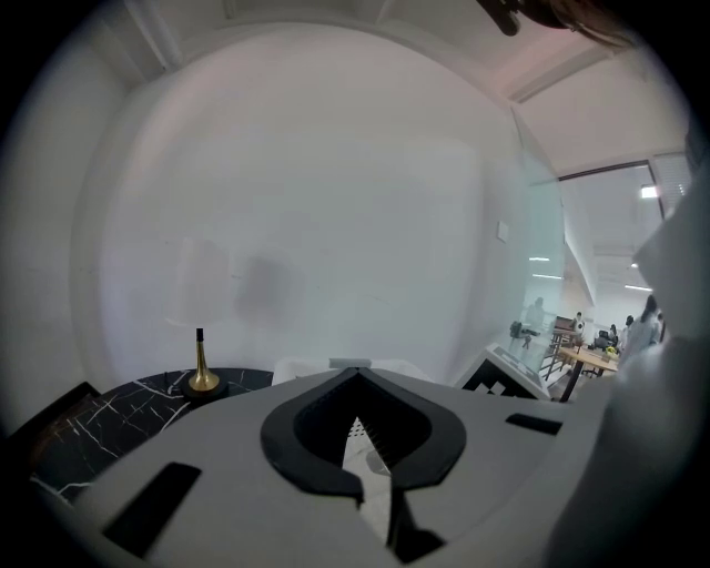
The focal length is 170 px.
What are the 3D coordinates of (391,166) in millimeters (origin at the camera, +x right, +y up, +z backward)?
(119, 393, -488)

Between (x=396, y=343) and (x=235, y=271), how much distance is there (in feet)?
1.859

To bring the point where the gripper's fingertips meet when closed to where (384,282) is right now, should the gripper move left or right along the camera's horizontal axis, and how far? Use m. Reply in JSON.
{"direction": "right", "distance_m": 0.083}

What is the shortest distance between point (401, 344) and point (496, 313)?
1.790 feet

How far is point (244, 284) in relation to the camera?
0.436 m

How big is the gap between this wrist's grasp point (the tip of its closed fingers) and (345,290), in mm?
395

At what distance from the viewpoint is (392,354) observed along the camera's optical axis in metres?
0.562

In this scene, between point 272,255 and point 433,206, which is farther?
point 433,206

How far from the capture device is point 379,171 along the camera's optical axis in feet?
1.582

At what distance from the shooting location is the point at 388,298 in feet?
1.758

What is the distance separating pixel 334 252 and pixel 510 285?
2.927ft

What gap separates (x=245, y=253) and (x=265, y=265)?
0.070m

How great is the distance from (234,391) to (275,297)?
30.0 cm

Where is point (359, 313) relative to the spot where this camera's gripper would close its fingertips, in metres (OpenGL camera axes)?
(0.006, -0.039, -0.410)

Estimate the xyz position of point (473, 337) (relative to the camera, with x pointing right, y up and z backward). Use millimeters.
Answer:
(534, -245, -652)

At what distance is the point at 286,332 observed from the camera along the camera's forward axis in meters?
0.477

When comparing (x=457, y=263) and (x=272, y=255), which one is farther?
(x=457, y=263)

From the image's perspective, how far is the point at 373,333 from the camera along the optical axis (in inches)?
21.14

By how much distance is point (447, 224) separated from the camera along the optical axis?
1.827ft

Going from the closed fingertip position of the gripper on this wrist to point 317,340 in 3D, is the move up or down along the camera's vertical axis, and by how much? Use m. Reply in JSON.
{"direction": "down", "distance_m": 0.121}

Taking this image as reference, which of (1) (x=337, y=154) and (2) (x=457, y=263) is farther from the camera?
(2) (x=457, y=263)

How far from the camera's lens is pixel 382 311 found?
0.535 m

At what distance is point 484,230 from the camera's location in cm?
60.3

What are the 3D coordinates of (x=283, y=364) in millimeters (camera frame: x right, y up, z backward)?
(-123, -138, -257)

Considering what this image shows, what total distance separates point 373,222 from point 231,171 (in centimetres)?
47.5
